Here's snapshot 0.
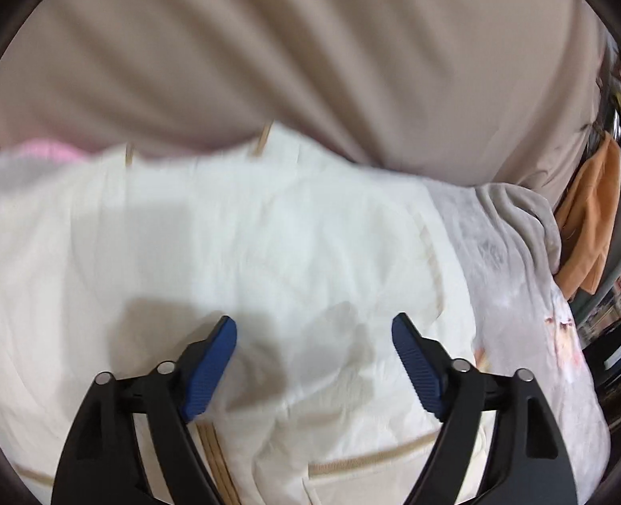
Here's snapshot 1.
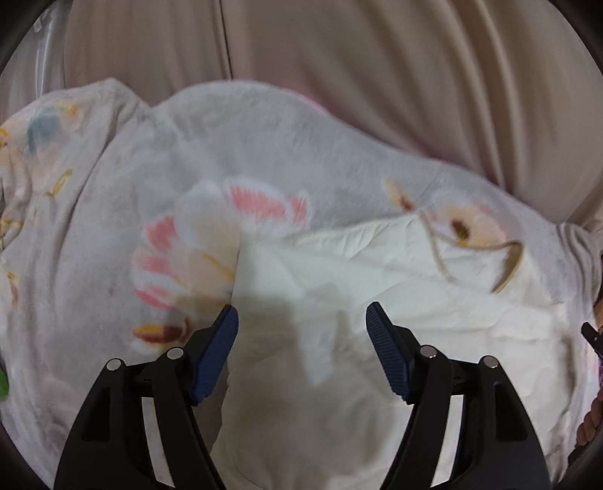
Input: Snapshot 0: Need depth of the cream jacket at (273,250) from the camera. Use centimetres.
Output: Roughly 19.7 cm.
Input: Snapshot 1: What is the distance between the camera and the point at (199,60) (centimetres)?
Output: Roughly 28.4 cm from the viewpoint.
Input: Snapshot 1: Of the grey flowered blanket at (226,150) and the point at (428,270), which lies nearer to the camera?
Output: The point at (428,270), by the look of it.
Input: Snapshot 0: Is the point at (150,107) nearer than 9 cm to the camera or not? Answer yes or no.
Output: no
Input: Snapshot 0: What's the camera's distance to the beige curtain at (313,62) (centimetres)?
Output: The depth is 21.4 cm.
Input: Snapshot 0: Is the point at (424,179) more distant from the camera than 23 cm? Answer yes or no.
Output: yes
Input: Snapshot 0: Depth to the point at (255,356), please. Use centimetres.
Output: About 16.0 cm from the camera.
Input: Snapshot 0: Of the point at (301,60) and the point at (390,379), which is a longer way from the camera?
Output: The point at (301,60).
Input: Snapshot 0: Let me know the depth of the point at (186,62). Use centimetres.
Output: It's about 17.2 cm away.
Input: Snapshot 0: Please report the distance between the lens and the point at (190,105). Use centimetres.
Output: Estimated at 22.1 cm.
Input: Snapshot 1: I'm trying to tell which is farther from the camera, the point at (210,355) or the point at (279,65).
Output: The point at (279,65).
